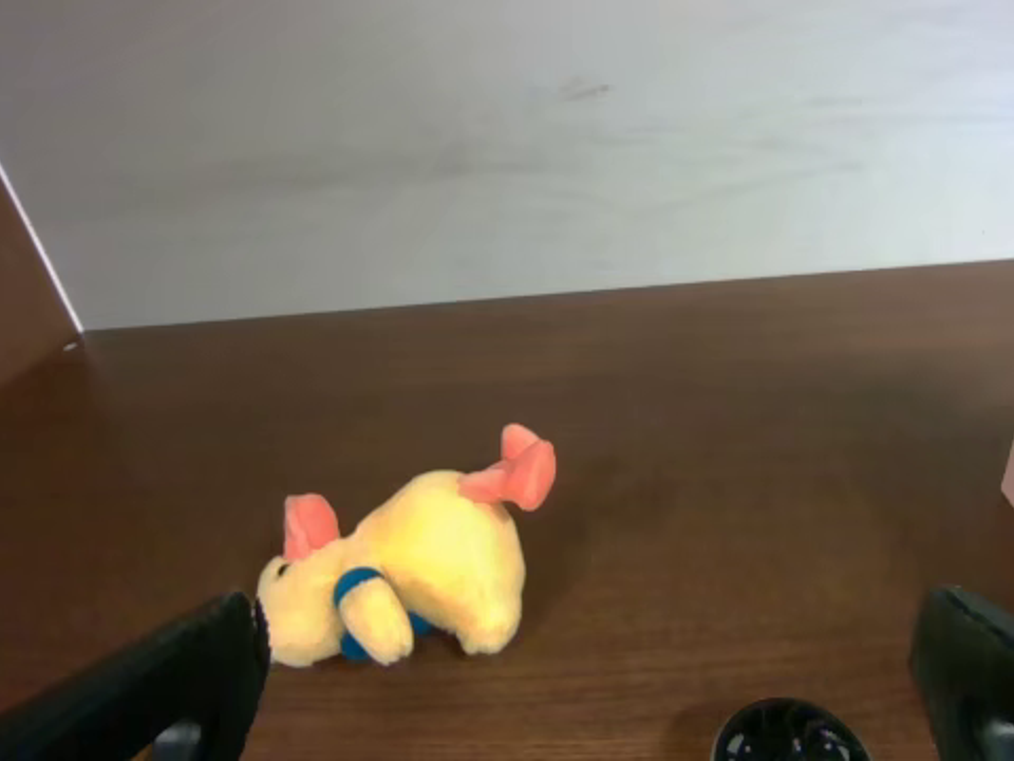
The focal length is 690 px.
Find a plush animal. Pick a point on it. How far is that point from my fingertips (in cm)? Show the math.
Where the fingertips would meet: at (588, 625), depth ≈ 9.5 cm
Plush animal: at (425, 571), depth ≈ 28.3 cm
Forward = object depth - fingertip depth = 28.3 - 9.5 = 18.8 cm
Right of the fingertips ≈ -6.9 cm
Down from the fingertips ≈ 4.4 cm
Straight-line distance = √(forward² + right² + down²) = √(18.8² + (-6.9)² + 4.4²) = 20.5 cm
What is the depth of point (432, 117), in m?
0.555
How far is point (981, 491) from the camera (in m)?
0.351
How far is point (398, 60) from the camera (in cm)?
53.4
